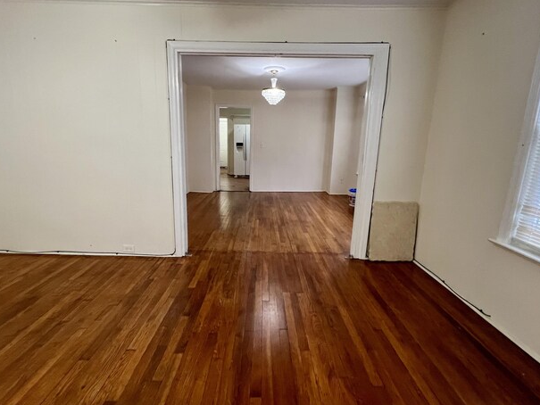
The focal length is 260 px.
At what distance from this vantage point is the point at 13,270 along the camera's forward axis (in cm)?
240

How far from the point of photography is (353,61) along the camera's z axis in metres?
3.84

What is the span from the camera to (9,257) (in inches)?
105

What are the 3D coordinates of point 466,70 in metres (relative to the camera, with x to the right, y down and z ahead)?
(1.62, -1.09, 2.12)

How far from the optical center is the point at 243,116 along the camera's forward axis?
880 cm

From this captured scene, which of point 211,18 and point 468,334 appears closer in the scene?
point 468,334

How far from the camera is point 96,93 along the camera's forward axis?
246cm

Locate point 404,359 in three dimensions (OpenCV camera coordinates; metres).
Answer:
(0.79, 0.92, 1.53)

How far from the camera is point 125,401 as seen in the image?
4.02 ft

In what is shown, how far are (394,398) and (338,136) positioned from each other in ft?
18.0

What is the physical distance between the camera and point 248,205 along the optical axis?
5191 mm

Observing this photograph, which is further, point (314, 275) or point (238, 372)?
point (314, 275)

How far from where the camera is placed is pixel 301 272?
8.33 ft

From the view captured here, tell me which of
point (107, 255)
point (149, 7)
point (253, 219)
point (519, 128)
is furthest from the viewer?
point (253, 219)

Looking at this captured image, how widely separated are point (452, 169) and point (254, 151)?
472cm

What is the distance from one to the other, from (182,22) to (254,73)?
2.32 m

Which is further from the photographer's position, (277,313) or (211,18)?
(211,18)

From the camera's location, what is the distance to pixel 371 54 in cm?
241

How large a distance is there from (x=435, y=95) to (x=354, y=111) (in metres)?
3.60

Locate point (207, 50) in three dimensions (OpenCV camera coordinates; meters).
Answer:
(-0.60, -1.46, 2.41)

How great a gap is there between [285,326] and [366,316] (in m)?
0.63

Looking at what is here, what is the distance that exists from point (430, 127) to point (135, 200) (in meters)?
3.11

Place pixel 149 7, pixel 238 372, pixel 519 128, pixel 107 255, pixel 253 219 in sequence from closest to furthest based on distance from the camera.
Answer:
pixel 238 372 < pixel 519 128 < pixel 149 7 < pixel 107 255 < pixel 253 219
